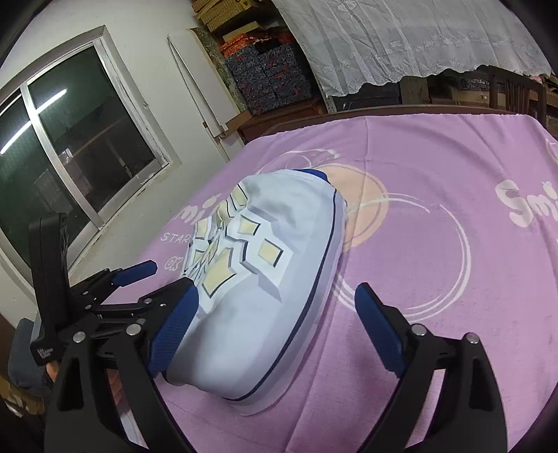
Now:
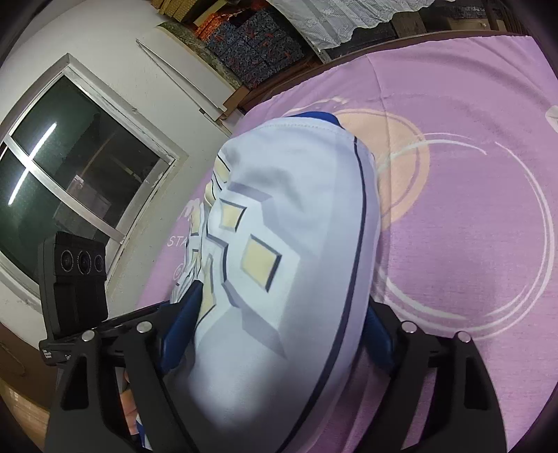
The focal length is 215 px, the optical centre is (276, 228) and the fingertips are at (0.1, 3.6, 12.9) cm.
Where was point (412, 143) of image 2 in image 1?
[378, 198]
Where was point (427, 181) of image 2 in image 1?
[381, 225]
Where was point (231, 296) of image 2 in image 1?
[249, 268]
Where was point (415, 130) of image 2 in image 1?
[383, 189]
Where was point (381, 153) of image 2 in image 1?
[353, 202]
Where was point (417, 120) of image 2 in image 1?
[386, 182]
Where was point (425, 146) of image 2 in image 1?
[386, 202]
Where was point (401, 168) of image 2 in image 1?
[365, 214]
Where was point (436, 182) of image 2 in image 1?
[387, 227]
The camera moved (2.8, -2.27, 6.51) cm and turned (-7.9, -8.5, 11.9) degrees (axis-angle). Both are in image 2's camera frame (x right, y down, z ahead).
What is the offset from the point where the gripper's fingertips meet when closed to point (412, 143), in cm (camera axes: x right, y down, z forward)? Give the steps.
Match in image 1: (378, 198)
Lens distortion: too large to triangulate
Depth ~ 14.2 cm
Right of the camera ~ 11.4 cm
Down from the camera ~ -7.1 cm
Offset = (right, down, depth) - fingertips = (11.4, -7.1, 14.2) - (0.1, 3.6, 12.9) = (11.3, -10.7, 1.3) cm
Would the fingertips close on that exact spot? no
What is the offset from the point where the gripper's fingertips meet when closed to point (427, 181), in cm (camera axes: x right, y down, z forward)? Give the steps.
Match in image 1: (381, 225)
Lens distortion: too large to triangulate
Depth ~ 11.9 cm
Right of the camera ~ 10.5 cm
Down from the camera ~ -3.3 cm
Offset = (right, down, depth) - fingertips = (10.5, -3.3, 11.9) - (0.1, 3.6, 12.9) = (10.4, -6.9, -1.0) cm
Would the fingertips close on that exact spot? no
